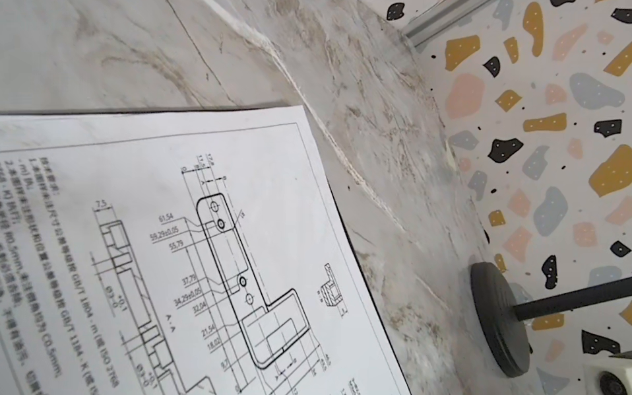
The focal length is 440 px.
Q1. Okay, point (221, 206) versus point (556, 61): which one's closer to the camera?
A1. Going with point (221, 206).

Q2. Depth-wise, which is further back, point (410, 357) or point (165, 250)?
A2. It would be point (410, 357).

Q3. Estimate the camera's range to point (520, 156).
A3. The camera is 66.9 centimetres from point (520, 156).

